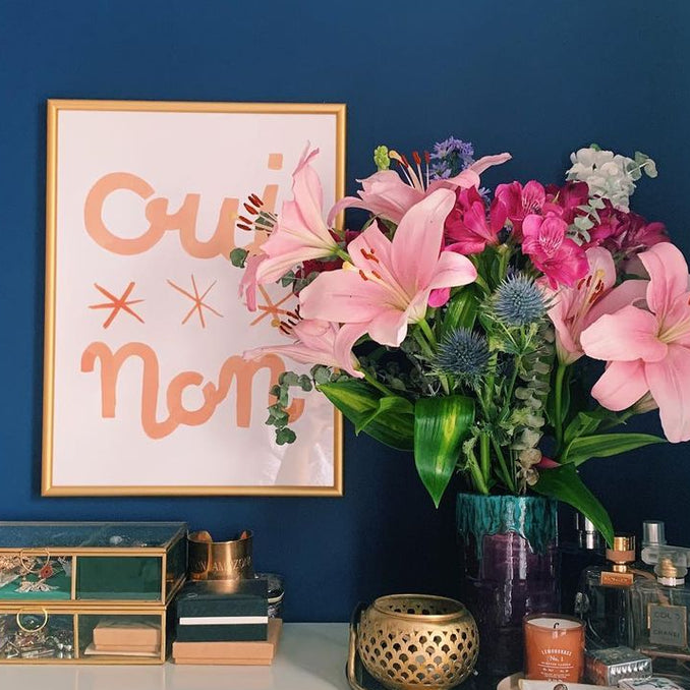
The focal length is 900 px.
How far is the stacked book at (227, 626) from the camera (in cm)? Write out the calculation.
Opposite edges: (171, 618), (282, 618)
True size ≈ 13.3 cm
Size in the image = 282 − 171 = 111 px
Distance from the camera = focal length × true size ÷ size in the image = 900 × 13.3 ÷ 111 = 107.8 cm
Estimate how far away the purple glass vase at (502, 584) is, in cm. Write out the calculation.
Opposite edges: (505, 494), (511, 673)
True size ≈ 20.1 cm
Size in the image = √((511 − 505)² + (673 − 494)²) = 179 px
Distance from the camera = focal length × true size ÷ size in the image = 900 × 20.1 ÷ 179 = 101.1 cm
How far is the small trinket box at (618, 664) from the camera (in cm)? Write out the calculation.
Opposite edges: (584, 669), (652, 663)
True size ≈ 7.0 cm
Size in the image = √((652 − 584)² + (669 − 663)²) = 68 px
Distance from the camera = focal length × true size ÷ size in the image = 900 × 7.0 ÷ 68 = 92.6 cm
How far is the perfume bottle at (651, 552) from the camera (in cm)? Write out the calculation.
Opposite edges: (658, 521), (652, 575)
True size ≈ 6.3 cm
Size in the image = √((658 − 652)² + (575 − 521)²) = 54 px
Distance from the camera = focal length × true size ÷ size in the image = 900 × 6.3 ÷ 54 = 105.0 cm
